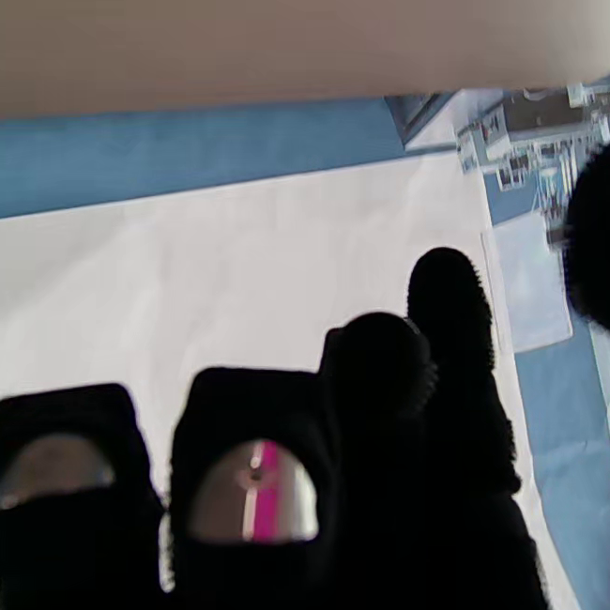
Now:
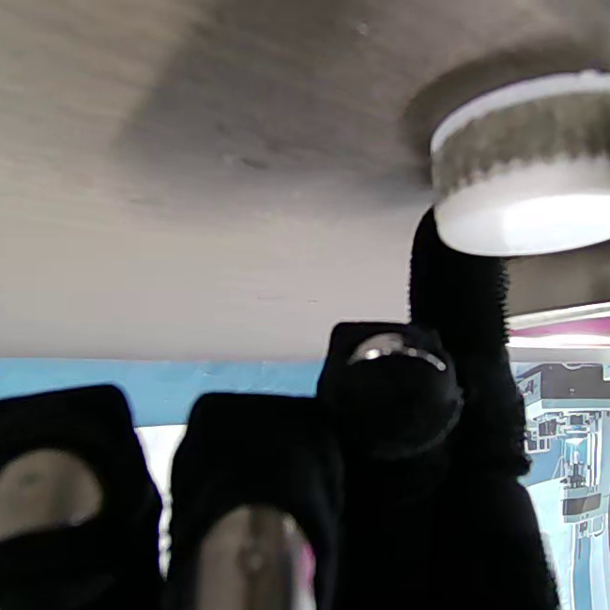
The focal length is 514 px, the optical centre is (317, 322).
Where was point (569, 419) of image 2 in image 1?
[540, 152]
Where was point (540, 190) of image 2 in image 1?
out of view
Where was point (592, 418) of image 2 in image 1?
[564, 145]
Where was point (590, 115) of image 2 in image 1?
out of view
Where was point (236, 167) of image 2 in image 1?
out of view
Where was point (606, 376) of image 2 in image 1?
[573, 101]
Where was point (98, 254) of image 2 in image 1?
out of view
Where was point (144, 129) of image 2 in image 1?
out of view
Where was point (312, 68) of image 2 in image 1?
out of view
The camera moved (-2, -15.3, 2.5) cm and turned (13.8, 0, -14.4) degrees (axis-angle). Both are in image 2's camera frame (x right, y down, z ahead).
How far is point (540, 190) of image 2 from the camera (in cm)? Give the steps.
In image 1: out of view, so can't triangulate
Estimated depth ≈ 7.4 cm
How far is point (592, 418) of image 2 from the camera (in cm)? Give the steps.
In image 1: (564, 145)
Lens distortion: small
Without the rotation = (564, 145) rotated by (-13.8, 0, 14.4) degrees = (575, 337)
Shift in y = 337 - 418 = -81 px
Pixels from centre = 337 - 322 = 15 px
Depth = (focal length * move down - pixels from centre * move ahead) / shift = (514 * (-15.3) - 15 * 2.5) / (-81) = (-7864.2 - 37.5) / (-81) = -7901.7 / (-81) = 97.6 cm
